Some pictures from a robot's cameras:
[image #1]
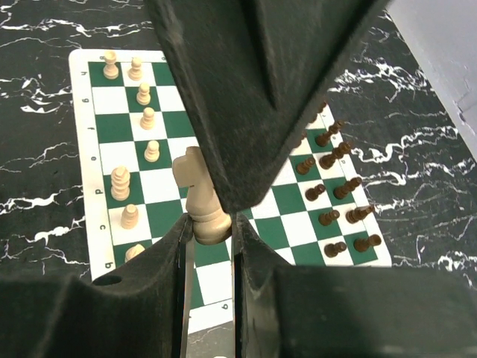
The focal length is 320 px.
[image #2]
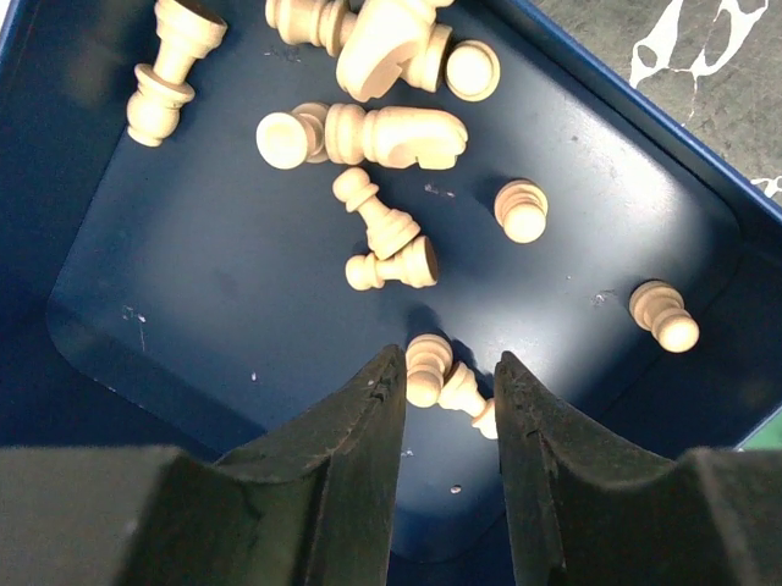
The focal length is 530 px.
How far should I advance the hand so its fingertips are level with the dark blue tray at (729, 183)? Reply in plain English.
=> The along-axis distance from the fingertips to the dark blue tray at (729, 183) works out to 0.7 cm.
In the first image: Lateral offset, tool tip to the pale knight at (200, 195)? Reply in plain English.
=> The TCP must translate sideways to align with the pale knight at (200, 195), by 0.4 cm left.
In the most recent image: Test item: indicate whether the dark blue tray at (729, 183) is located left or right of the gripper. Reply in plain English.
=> To grasp the dark blue tray at (729, 183), the jaws have to slide right.
